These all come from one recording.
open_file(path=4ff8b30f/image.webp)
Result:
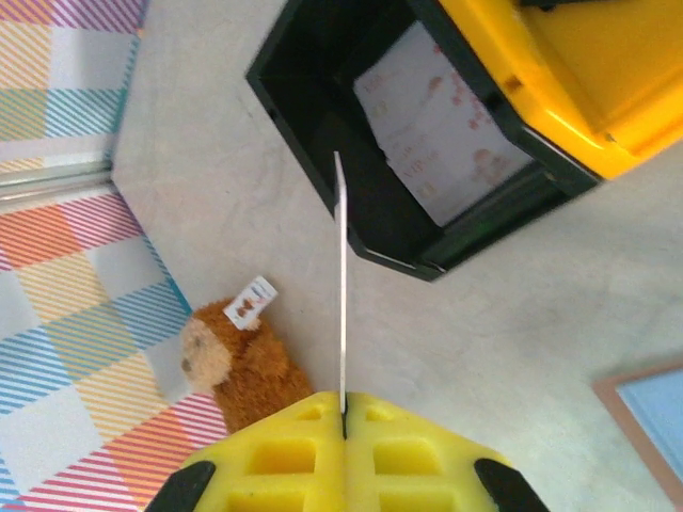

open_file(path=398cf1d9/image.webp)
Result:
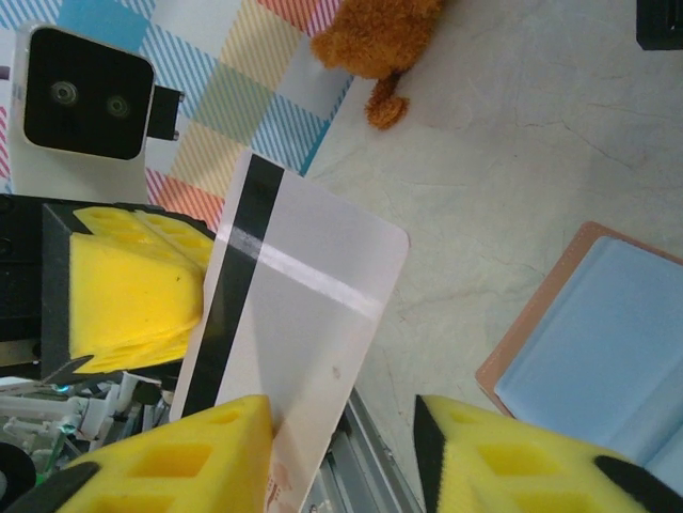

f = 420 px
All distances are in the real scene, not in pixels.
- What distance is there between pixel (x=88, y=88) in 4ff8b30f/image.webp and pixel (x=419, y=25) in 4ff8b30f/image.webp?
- Looks like 0.464 m.
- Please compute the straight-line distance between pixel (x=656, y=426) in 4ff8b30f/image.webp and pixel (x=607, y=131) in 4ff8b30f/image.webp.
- Approximately 0.175 m.
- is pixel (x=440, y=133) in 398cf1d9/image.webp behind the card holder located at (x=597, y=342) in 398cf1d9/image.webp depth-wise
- Yes
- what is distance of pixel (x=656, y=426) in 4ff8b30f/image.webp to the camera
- It's about 0.238 m away.
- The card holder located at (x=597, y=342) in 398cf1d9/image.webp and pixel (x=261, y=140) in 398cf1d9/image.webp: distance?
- About 0.533 m, straight-line.
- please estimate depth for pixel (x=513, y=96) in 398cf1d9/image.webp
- 0.294 m from the camera.
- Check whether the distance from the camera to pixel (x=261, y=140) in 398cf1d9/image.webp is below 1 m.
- Yes
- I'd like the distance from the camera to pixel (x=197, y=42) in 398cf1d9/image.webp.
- 0.537 m from the camera.
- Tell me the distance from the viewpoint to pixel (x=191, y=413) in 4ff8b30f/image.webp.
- 0.579 m, roughly.
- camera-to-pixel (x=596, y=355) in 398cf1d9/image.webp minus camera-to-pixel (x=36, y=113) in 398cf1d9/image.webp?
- 0.032 m more distance.
